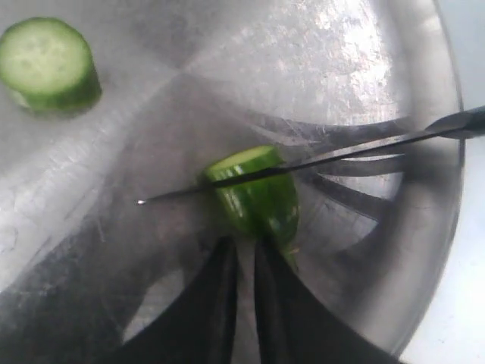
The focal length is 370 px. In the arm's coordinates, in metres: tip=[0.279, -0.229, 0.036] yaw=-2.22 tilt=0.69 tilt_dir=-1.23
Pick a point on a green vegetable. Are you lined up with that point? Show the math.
Green vegetable: pixel (261, 198)
Going straight down, the gripper lands at: (235, 263)
Gap right in the picture ~ 0.003 m
Gap up in the picture ~ 0.021 m
Picture right, in the arm's axes = (cos(yaw), sin(yaw)) = (cos(-2.22), sin(-2.22)) = (-0.605, -0.797)
Picture up, in the arm's axes = (-sin(yaw), cos(yaw)) = (0.797, -0.605)
Move = gap right * picture right + gap up * picture up = 0.003 * (-0.605, -0.797) + 0.021 * (0.797, -0.605) = (0.015, -0.015) m
Goal = tip + move = (0.279, -0.229) + (0.015, -0.015) = (0.294, -0.244) m
Distance to move = sqrt(0.015**2 + (-0.015)**2) = 0.021 m
Lined up (within 0.02 m)? 0.021 >= 0.02, so no
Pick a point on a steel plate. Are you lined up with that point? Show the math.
Steel plate: pixel (355, 61)
Going straight down, the gripper lands at: (235, 263)
Gap right in the picture ~ 0.061 m
Gap up in the picture ~ 0.088 m
Picture right, in the arm's axes = (cos(yaw), sin(yaw)) = (cos(-2.22), sin(-2.22)) = (-0.605, -0.797)
Picture up, in the arm's axes = (-sin(yaw), cos(yaw)) = (0.797, -0.605)
Move = gap right * picture right + gap up * picture up = 0.061 * (-0.605, -0.797) + 0.088 * (0.797, -0.605) = (0.033, -0.102) m
Goal = tip + move = (0.279, -0.229) + (0.033, -0.102) = (0.312, -0.331) m
Distance to move = sqrt(0.033**2 + (-0.102)**2) = 0.107 m
Lined up (within 0.02 m)? 0.107 >= 0.02, so no
